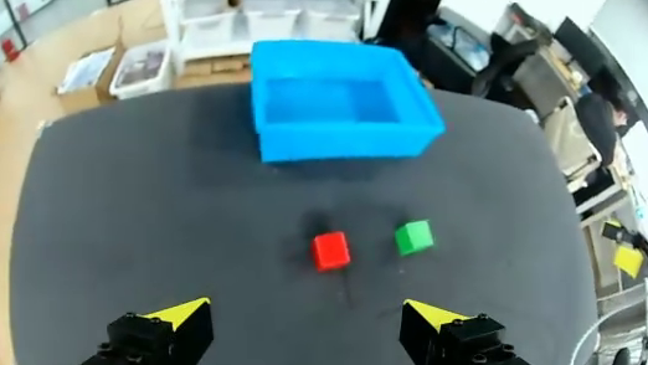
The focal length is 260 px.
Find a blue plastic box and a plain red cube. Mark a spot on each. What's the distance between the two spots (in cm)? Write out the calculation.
Blue plastic box: pixel (327, 98), depth ≈ 36.6 cm
Plain red cube: pixel (329, 247), depth ≈ 25.2 cm
Offset in the image plane ≈ 20.1 cm
Depth offset = 36.6 - 25.2 = 11.4 cm
Total distance = √(offset in the image plane² + depth offset²) = √(20.1² + 11.4²) = 23.1 cm
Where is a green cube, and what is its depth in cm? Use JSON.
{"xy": [412, 237], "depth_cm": 27.0}
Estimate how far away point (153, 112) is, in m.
0.315
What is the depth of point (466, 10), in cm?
141.8
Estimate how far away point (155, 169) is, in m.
0.282
